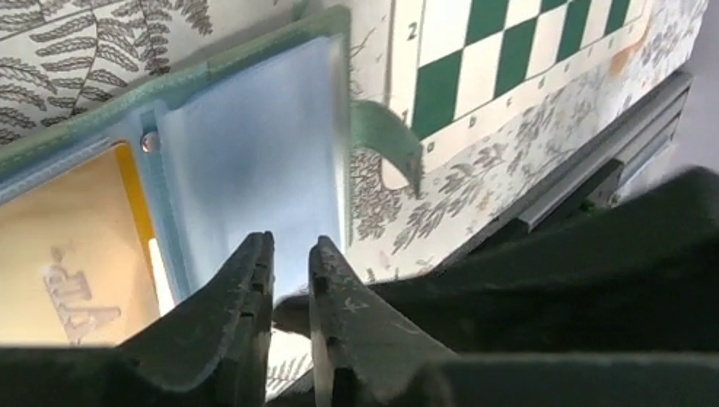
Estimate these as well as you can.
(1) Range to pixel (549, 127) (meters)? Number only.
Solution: 0.421
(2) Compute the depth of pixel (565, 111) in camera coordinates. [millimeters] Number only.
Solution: 433
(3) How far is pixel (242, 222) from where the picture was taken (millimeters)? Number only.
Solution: 199
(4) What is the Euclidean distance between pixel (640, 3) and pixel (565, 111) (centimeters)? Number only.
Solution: 11.3
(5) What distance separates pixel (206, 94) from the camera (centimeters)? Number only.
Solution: 16.8
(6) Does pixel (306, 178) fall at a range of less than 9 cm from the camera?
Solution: No
